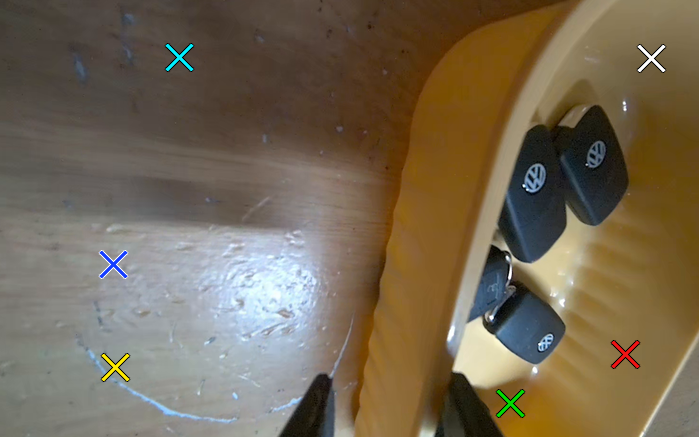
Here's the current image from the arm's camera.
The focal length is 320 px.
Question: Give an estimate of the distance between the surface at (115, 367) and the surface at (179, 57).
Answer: roughly 106 mm

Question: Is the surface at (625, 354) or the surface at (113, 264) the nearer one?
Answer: The surface at (113, 264) sits closer.

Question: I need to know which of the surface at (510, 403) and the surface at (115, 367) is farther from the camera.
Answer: I think the surface at (510, 403).

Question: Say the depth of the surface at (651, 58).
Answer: 114 mm or so.

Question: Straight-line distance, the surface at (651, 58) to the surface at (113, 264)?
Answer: roughly 212 mm

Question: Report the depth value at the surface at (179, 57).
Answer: Close to 98 mm.

